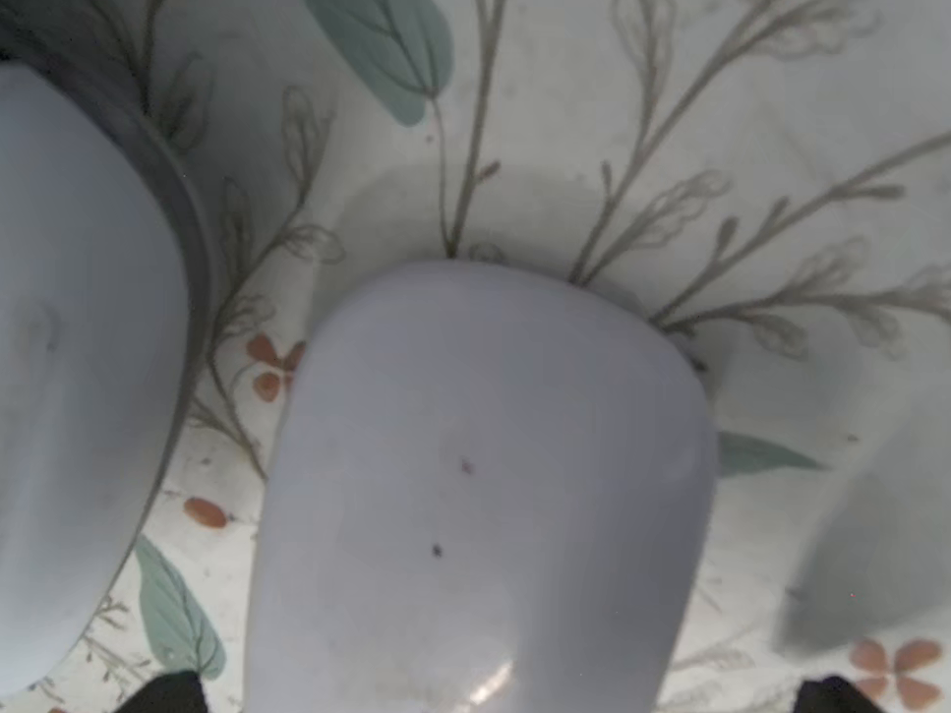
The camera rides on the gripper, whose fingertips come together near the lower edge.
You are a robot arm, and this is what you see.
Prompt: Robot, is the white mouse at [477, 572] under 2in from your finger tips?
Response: Yes

